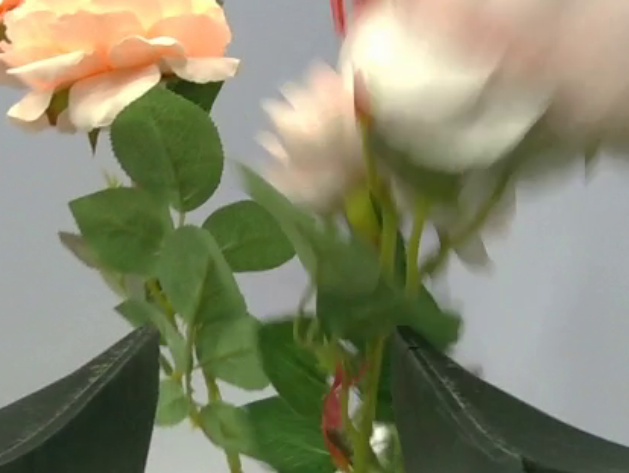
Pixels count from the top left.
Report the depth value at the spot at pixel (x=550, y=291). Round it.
about 50 centimeters
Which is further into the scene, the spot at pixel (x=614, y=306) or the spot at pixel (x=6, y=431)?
the spot at pixel (x=614, y=306)
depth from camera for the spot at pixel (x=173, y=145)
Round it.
about 18 centimeters
